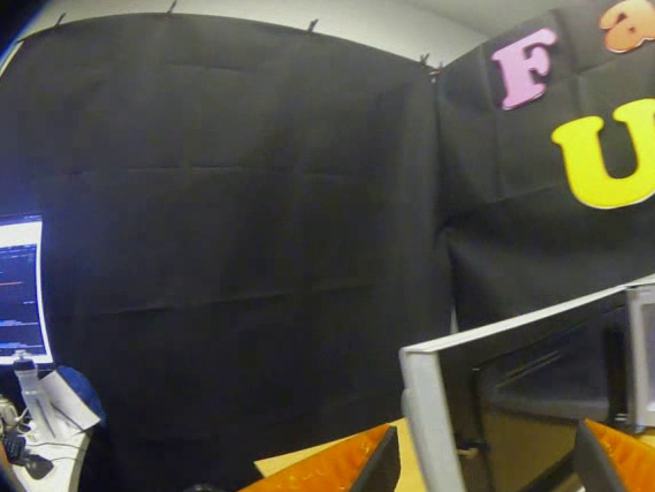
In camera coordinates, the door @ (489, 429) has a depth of 20.2 centimetres.
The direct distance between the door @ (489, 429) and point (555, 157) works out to 94.7 centimetres.
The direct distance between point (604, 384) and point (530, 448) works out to 17.9 centimetres.
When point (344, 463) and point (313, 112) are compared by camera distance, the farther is point (313, 112).
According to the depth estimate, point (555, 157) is 87.5 centimetres from the camera.
